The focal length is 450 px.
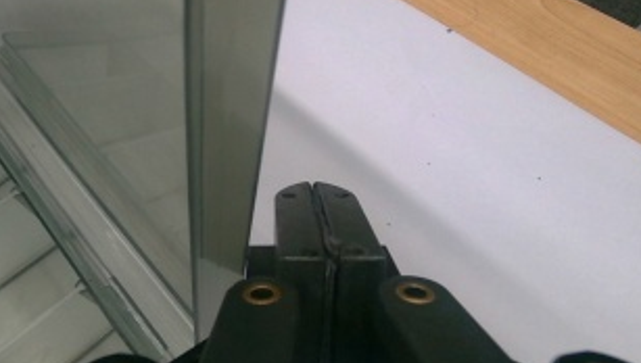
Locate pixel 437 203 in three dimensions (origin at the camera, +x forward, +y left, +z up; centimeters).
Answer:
(20.5, -5.0, -1.0)

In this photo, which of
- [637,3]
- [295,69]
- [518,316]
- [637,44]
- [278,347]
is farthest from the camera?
[637,3]

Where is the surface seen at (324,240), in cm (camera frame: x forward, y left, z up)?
(8.6, -0.1, -1.1)

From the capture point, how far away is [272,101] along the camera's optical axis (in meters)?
0.231

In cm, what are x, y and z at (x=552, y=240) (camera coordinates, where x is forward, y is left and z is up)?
(19.9, -9.6, -2.5)

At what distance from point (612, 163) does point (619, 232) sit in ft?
0.115

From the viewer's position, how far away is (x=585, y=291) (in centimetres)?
18.9

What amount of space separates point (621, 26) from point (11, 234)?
0.347 m

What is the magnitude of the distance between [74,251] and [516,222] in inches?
6.91

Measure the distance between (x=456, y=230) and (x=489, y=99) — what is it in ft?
0.254

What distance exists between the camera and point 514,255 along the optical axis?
0.194 meters

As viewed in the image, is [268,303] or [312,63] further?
[312,63]

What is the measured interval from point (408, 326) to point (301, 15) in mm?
233

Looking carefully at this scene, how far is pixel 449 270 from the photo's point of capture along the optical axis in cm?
19.0

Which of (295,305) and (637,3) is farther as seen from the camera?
(637,3)

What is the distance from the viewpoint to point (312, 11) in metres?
0.267

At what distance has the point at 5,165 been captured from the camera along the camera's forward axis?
15.7 cm

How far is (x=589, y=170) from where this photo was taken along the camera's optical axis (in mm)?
218

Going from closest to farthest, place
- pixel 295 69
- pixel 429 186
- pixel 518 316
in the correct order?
pixel 518 316, pixel 429 186, pixel 295 69

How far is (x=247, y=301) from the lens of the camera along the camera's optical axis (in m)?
0.068

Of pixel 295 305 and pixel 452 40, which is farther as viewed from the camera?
pixel 452 40

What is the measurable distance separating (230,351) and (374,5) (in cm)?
25.0

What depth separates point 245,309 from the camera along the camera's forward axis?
2.61 inches
